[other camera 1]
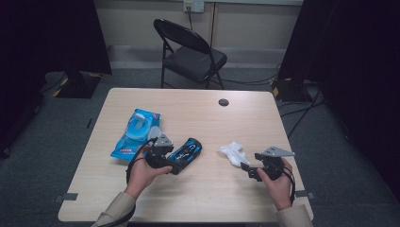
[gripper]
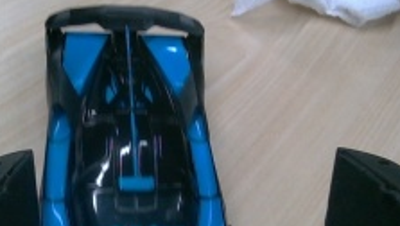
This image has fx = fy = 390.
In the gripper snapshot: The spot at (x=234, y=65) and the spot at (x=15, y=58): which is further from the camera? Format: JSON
{"result": "spot at (x=234, y=65)"}

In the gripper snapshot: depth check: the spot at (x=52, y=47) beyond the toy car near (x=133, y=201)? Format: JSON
{"result": true}

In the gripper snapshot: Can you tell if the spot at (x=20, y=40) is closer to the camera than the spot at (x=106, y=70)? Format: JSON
{"result": false}

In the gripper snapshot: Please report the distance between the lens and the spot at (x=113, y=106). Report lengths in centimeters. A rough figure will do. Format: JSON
{"result_cm": 14}

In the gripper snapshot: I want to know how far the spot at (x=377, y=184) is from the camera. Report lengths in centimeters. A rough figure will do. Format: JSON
{"result_cm": 8}

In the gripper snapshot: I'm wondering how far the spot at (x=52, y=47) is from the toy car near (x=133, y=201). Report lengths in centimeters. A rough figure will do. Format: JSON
{"result_cm": 8}

